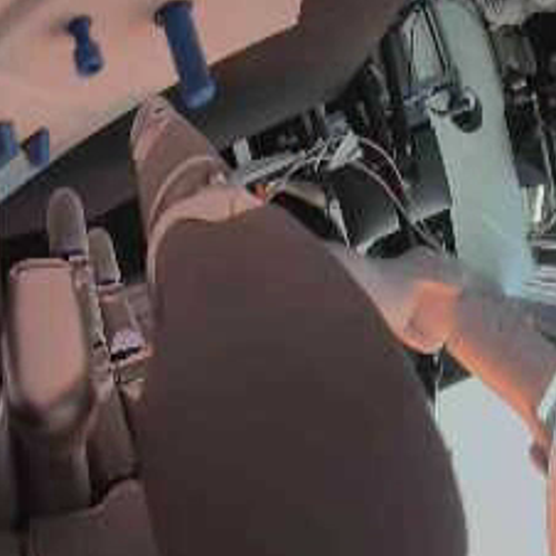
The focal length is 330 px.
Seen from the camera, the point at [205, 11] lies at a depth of 16.7 cm.
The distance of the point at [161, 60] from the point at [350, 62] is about 33.5 cm.
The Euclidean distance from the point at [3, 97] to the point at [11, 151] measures 2.8 cm.
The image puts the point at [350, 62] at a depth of 44.2 cm.
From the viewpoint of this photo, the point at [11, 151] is 14.1 cm away.
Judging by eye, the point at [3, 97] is 12.3 cm from the camera.
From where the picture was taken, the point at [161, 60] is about 19.3 cm away.
